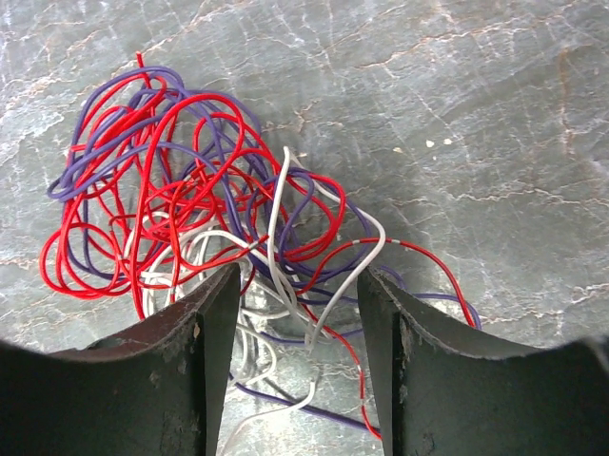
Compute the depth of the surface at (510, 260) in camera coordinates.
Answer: approximately 0.149 metres
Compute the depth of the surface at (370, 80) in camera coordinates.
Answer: approximately 0.163 metres
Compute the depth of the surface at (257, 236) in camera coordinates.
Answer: approximately 0.166 metres
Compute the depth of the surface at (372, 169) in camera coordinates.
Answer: approximately 0.161 metres
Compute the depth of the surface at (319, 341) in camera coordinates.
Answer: approximately 0.164 metres
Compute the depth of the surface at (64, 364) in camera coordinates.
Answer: approximately 0.041 metres
